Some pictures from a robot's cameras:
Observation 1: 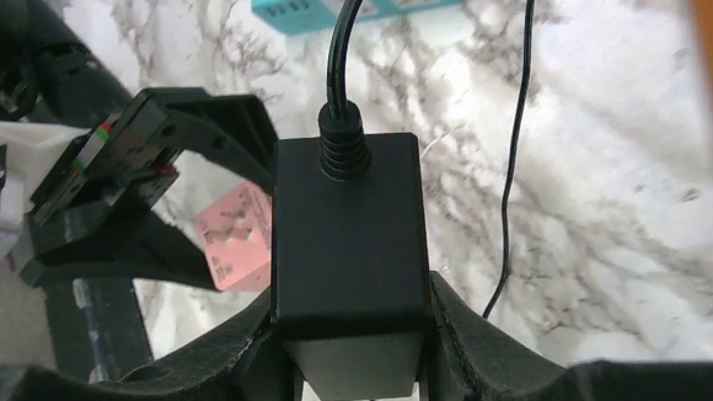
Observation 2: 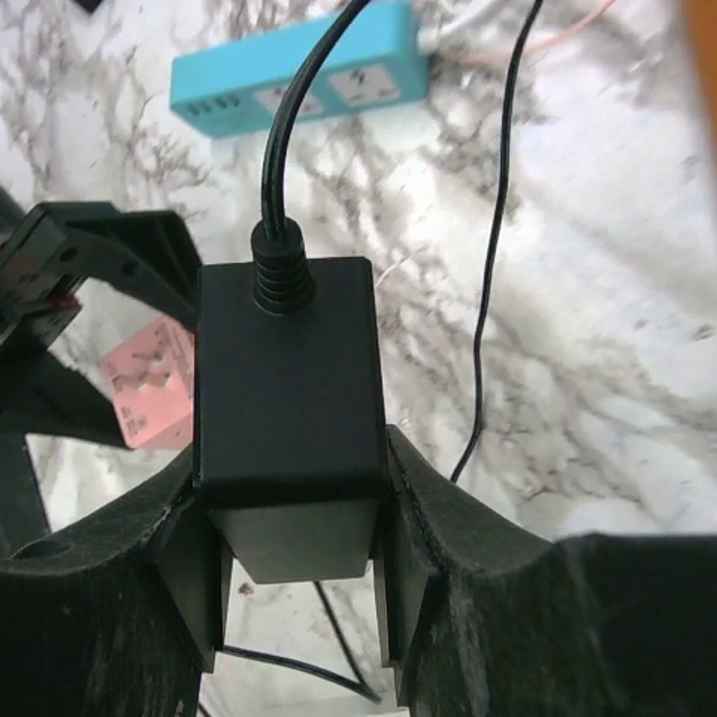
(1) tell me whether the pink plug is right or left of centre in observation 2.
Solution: left
